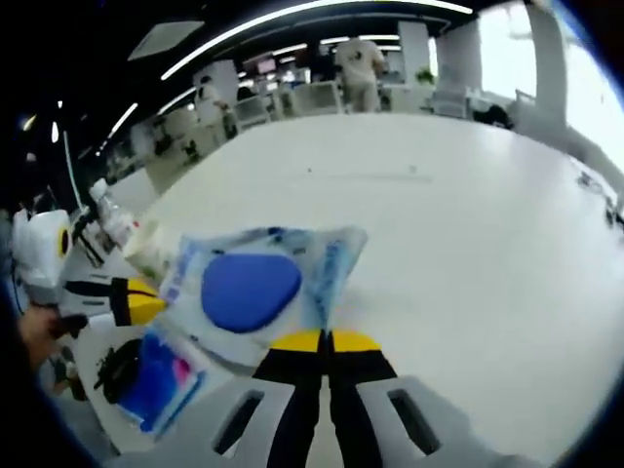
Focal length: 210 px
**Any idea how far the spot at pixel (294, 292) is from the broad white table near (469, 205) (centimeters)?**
From the spot at pixel (294, 292) to the broad white table near (469, 205) it is 27.5 cm.

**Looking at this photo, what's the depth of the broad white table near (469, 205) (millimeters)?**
The broad white table near (469, 205) appears at a camera distance of 250 mm.

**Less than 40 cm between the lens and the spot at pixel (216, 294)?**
Yep.

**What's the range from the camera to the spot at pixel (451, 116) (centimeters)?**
The distance between the lens and the spot at pixel (451, 116) is 213.1 cm.

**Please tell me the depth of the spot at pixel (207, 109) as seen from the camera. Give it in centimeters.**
From the viewpoint of this photo, the spot at pixel (207, 109) is 242.3 cm away.

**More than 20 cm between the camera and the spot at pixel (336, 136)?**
Yep.

